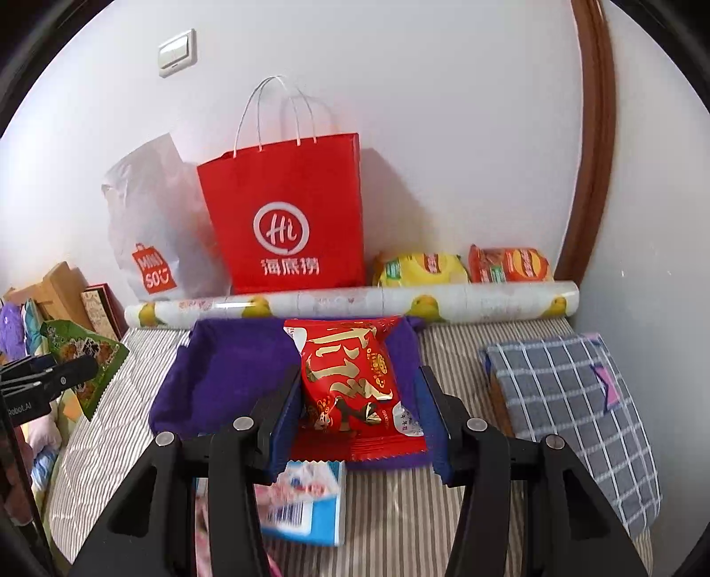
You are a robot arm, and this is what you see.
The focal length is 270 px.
| depth gap the spot at (164, 254) vs the spot at (370, 380) (cm) | 25 |
| farther from viewpoint the spot at (242, 390) vs the spot at (331, 464) | spot at (242, 390) |
| distance from camera to the spot at (245, 256) (cm) | 40 |
| 3D distance between the spot at (164, 254) and the spot at (245, 256) (cm) | 15 |
| the spot at (444, 294) depth value (cm) | 39 |
| camera depth of the spot at (449, 87) (cm) | 33 |
